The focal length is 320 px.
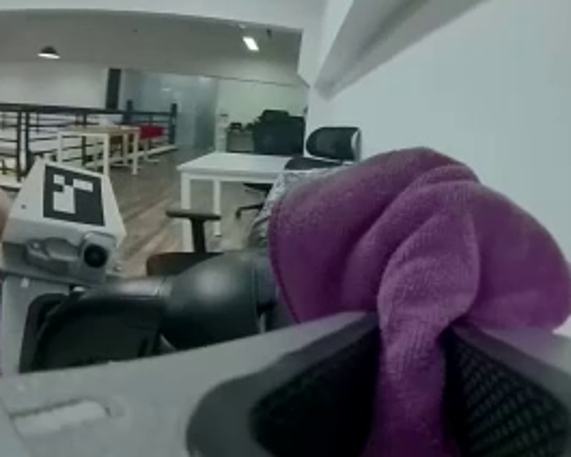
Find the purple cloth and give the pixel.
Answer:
[412, 240]

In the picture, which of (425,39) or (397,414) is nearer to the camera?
(397,414)

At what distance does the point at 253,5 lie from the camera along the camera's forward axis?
2.69 metres

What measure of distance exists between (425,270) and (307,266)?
0.04 metres

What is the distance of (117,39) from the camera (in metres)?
4.59

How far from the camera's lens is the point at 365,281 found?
11.1 centimetres

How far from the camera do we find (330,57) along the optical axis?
1439mm

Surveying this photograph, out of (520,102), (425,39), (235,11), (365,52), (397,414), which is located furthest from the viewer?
(235,11)

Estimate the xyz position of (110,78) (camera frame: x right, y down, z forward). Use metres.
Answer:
(-2.937, -2.196, 4.985)

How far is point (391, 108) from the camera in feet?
2.67

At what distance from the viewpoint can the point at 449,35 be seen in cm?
44.6

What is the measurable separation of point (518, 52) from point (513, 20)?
4.8 cm

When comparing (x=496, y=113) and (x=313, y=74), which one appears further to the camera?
(x=313, y=74)

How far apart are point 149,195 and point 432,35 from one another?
11.545 feet

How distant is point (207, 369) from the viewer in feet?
0.27

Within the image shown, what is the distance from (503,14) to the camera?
0.29m

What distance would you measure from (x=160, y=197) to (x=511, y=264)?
375.3 cm

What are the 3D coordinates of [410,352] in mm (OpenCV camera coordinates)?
(35, 39, 94)
